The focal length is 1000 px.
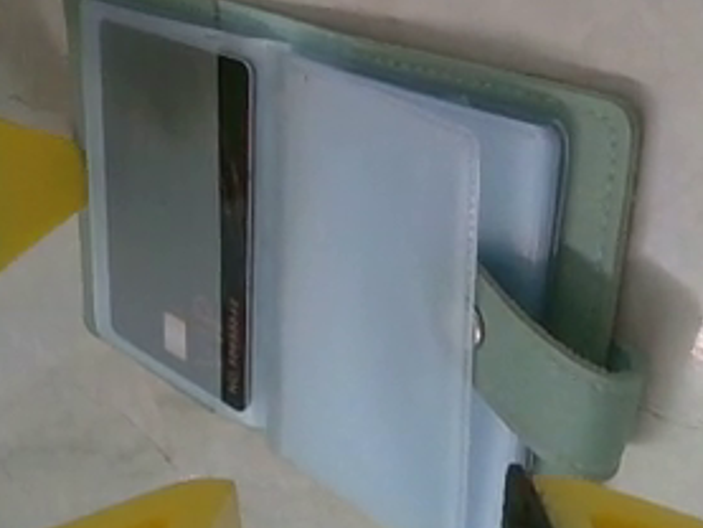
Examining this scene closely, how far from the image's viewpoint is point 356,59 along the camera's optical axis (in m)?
0.19

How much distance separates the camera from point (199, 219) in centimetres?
23.0

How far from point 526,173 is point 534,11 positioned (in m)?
0.03

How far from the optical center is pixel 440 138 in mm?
171

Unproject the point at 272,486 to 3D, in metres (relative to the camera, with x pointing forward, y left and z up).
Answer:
(0.259, 0.020, -0.055)

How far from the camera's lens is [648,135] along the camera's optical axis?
0.15 meters

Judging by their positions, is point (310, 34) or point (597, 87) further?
point (310, 34)

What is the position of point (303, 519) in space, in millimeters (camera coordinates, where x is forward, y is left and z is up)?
(254, 12, -62)

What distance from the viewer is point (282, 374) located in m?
0.22

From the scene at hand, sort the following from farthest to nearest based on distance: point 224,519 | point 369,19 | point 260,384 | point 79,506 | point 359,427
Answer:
1. point 79,506
2. point 260,384
3. point 359,427
4. point 369,19
5. point 224,519

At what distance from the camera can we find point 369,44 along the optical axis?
187 millimetres

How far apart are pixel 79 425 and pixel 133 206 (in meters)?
0.11

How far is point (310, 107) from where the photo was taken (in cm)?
19.3

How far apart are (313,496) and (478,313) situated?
92 millimetres

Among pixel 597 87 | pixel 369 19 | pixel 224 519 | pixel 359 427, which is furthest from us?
pixel 359 427

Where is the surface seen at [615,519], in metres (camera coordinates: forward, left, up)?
(0.082, -0.021, -0.020)

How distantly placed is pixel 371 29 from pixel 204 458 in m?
0.14

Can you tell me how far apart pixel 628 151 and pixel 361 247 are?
58 millimetres

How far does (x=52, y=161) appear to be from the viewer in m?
0.21

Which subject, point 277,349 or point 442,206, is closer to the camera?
point 442,206

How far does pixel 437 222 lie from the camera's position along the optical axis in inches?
6.99

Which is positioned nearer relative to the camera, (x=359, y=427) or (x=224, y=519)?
(x=224, y=519)

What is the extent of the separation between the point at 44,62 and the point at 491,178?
0.526 ft
